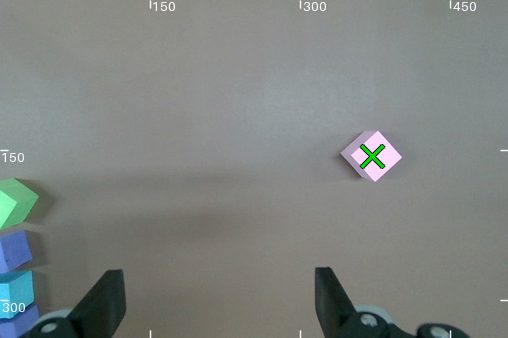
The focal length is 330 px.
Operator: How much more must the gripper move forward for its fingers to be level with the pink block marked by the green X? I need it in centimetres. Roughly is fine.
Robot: 36
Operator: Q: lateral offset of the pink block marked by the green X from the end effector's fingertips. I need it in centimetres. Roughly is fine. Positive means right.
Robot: 22
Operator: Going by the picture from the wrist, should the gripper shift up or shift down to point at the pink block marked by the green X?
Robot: up
